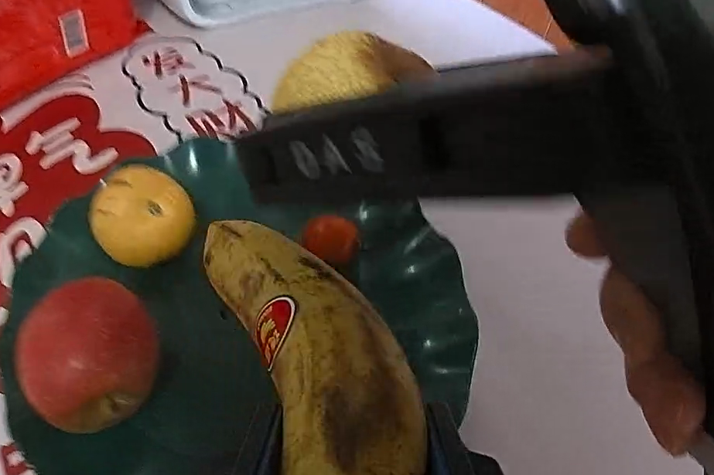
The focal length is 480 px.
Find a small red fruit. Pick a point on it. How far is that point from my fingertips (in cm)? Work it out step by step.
Where the fingertips would meet: pixel (343, 420), depth ≈ 13.1 cm
Small red fruit: pixel (333, 235), depth ≈ 24.3 cm
Forward = object depth − fingertip depth = 24.3 − 13.1 = 11.2 cm
Right of the fingertips ≈ -0.6 cm
Down from the fingertips ≈ -6.6 cm
Straight-line distance = √(forward² + right² + down²) = √(11.2² + (-0.6)² + (-6.6)²) = 13.0 cm
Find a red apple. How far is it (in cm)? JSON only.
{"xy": [87, 353], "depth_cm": 16.0}
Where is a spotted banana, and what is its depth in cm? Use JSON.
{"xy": [325, 361], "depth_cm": 10.4}
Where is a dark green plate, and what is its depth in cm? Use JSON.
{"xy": [425, 345], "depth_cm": 22.0}
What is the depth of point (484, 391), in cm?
23.6
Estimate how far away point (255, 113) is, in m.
0.335
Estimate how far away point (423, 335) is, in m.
0.223
